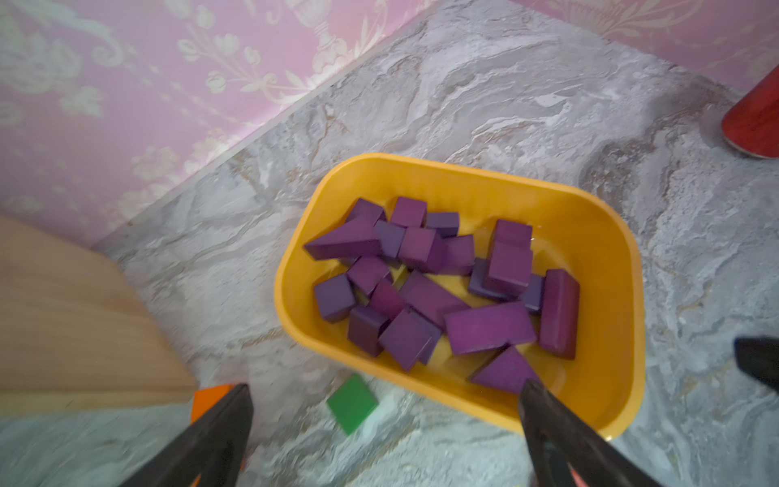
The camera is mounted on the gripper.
To get my fingers lined up with the purple wedge @ [503, 371], which way and how far do I move sideways, in m? Leave out the unit. Use signs: + is right.
Answer:
0.08
How far ahead, along the approach direction, is the purple wedge @ [503, 371] from the gripper fingers, in m? Leave out the unit.
Answer:
0.07
